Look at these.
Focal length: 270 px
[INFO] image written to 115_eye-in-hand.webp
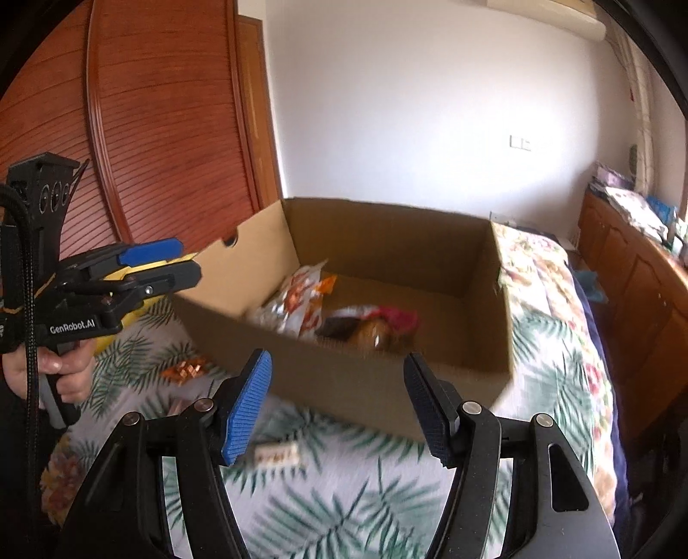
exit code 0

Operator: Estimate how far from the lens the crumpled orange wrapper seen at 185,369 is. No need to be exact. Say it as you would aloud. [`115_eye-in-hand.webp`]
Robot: twenty-six centimetres
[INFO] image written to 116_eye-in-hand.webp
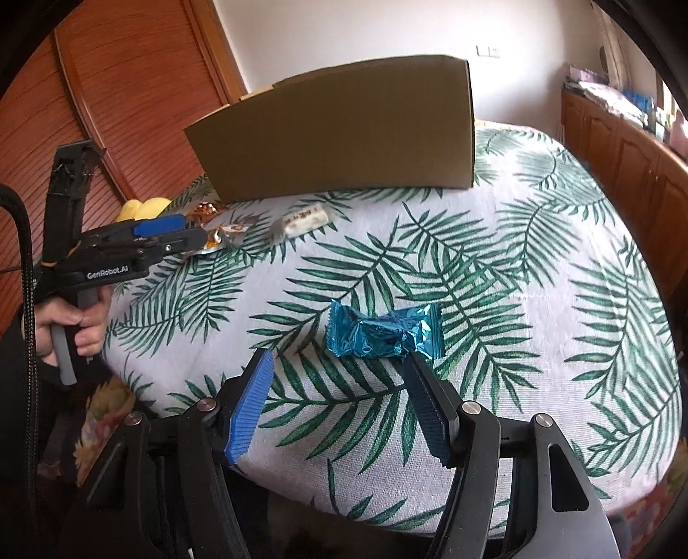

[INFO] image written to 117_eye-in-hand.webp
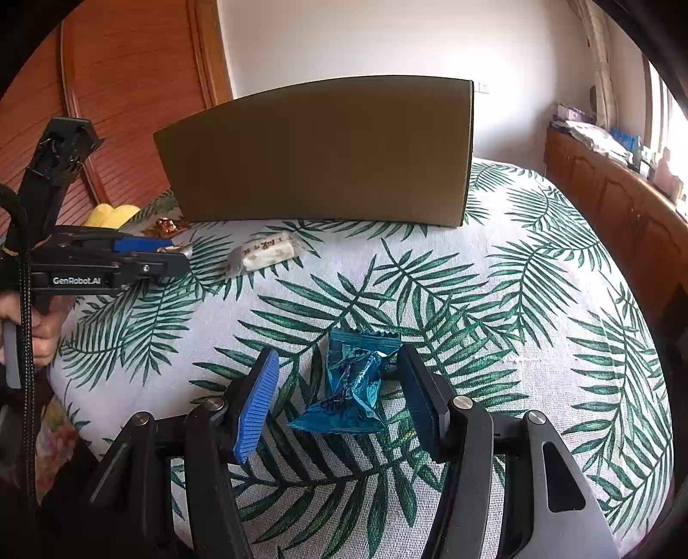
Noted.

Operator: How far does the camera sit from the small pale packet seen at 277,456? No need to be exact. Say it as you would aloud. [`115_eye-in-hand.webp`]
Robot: nineteen centimetres
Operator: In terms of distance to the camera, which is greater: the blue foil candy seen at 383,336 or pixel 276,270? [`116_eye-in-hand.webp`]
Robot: pixel 276,270
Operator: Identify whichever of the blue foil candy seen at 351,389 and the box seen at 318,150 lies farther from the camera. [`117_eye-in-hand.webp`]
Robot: the box
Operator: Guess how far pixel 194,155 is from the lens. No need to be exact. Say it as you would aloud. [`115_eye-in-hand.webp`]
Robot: eighty-five centimetres
